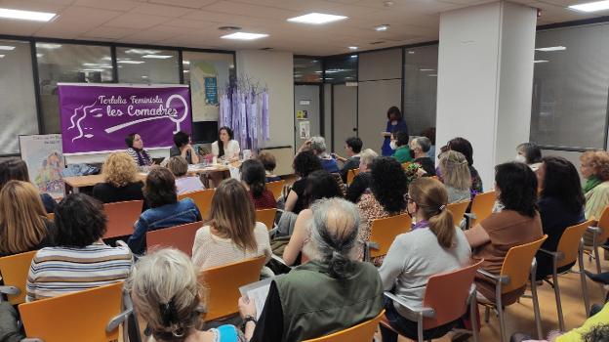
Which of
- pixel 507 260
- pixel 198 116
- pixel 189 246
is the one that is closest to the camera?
pixel 507 260

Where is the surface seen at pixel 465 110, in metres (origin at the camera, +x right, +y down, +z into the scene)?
(2.13, -0.79, 5.59)

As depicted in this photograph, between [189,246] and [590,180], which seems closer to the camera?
[189,246]

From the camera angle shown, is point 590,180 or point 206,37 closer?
point 590,180

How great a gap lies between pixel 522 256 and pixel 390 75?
7.25 meters

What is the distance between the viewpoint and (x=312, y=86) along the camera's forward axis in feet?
34.9

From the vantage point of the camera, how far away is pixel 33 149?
6910 mm

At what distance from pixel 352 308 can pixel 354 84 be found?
29.4 feet

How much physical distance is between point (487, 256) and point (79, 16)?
17.9 feet

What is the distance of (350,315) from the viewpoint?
1518mm

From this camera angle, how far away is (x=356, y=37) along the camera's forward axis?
760 cm

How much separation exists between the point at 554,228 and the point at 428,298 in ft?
4.57

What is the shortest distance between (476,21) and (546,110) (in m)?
2.42

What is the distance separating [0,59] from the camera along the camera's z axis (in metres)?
6.68

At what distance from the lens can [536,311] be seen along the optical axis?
266 cm

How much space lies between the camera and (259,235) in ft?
8.07

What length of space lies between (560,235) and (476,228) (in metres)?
0.70

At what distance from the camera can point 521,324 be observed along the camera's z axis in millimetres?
3057

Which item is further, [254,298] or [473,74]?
[473,74]

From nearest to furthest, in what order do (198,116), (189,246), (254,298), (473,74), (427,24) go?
(254,298) → (189,246) → (473,74) → (427,24) → (198,116)

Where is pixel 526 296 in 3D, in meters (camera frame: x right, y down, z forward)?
(1.51, 0.85, 2.87)

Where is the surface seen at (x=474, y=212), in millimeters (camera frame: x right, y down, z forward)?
(1527, 372, 3787)

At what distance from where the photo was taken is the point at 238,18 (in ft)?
18.7
